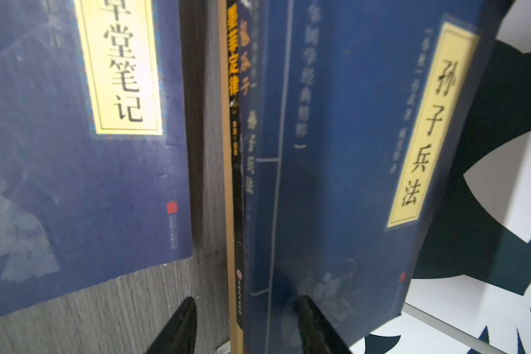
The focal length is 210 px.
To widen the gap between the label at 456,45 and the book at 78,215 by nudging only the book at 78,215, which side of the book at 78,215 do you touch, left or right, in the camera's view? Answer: right
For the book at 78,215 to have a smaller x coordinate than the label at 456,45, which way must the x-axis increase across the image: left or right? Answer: right
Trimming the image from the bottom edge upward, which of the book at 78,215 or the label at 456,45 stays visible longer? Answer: the label
